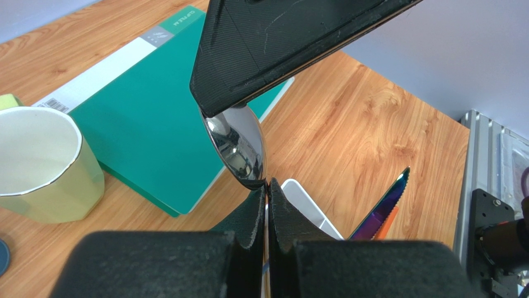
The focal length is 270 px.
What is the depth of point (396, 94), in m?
0.542
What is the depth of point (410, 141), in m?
0.484
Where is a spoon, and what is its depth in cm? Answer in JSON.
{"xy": [239, 146], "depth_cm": 10.9}
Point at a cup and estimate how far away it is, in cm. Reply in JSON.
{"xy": [44, 162], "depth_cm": 27.5}
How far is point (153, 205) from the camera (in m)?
0.320
